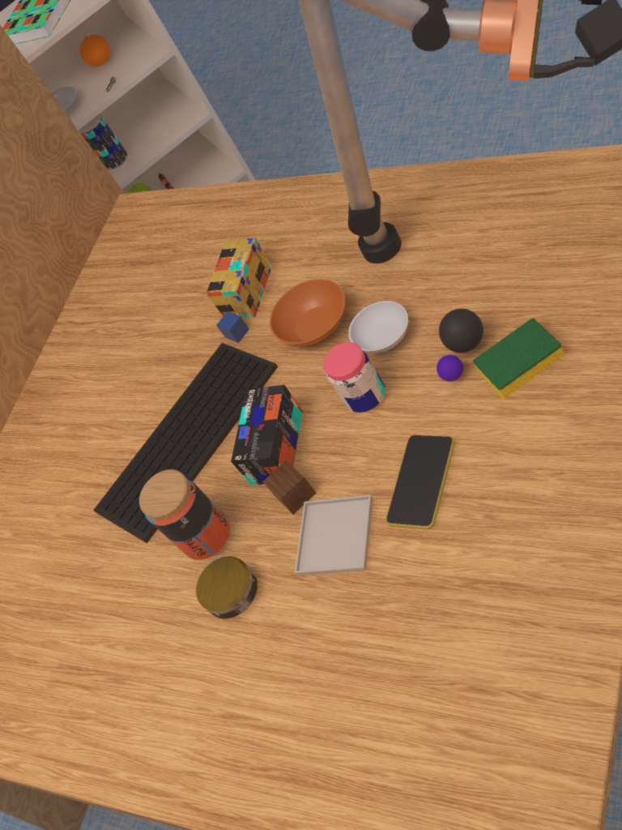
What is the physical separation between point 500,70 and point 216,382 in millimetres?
1674

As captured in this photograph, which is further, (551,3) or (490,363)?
(551,3)

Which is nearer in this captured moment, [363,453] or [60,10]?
[363,453]

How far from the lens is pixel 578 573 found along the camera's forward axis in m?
1.284

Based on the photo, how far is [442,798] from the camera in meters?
1.195

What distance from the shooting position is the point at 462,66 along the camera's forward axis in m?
2.993

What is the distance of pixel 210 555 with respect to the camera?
151.8 centimetres

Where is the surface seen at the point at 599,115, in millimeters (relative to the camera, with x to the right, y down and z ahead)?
(749, -776, 2654)

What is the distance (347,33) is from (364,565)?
240.4 centimetres

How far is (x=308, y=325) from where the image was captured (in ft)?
5.619

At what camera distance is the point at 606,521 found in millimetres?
1308

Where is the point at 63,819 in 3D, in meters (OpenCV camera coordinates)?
(-0.496, 0.812, 2.054)

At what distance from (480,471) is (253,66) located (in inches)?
94.87

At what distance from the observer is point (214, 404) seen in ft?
5.506

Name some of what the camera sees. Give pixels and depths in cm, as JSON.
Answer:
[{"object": "can", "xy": [226, 587], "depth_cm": 144.2}, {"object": "jar", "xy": [185, 514], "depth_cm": 143.9}]

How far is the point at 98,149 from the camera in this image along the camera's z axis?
2341 millimetres

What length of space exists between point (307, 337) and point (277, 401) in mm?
189

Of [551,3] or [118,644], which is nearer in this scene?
[118,644]
